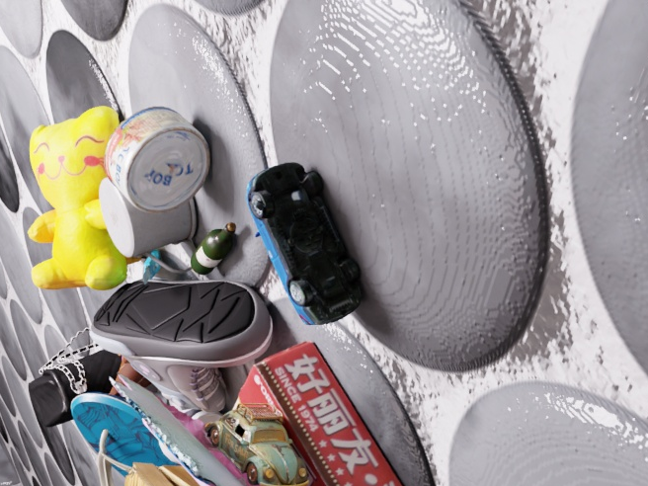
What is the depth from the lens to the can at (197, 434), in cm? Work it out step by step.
Edges: (167, 405), (218, 458)
Real size across the view ≈ 8.5 cm
Size in the image = √((218 − 167)² + (458 − 405)²) = 74 px
Focal length ≈ 910 px
Depth = focal length × real size / size in the image = 910 × 8.5 / 74 = 104.5 cm
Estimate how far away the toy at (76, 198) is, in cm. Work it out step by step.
Edges: (89, 108), (103, 290)
Real size across the view ≈ 19.7 cm
Size in the image = √((103 − 89)² + (290 − 108)²) = 183 px
Depth = focal length × real size / size in the image = 910 × 19.7 / 183 = 98.0 cm
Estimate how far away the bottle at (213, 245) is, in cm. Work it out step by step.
Edges: (234, 223), (195, 272)
Real size across the view ≈ 5.7 cm
Size in the image = √((234 − 195)² + (272 − 223)²) = 63 px
Depth = focal length × real size / size in the image = 910 × 5.7 / 63 = 82.3 cm
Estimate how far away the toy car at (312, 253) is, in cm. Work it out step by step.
Edges: (273, 166), (338, 320)
Real size across the view ≈ 12.0 cm
Size in the image = √((338 − 273)² + (320 − 166)²) = 167 px
Depth = focal length × real size / size in the image = 910 × 12.0 / 167 = 65.4 cm
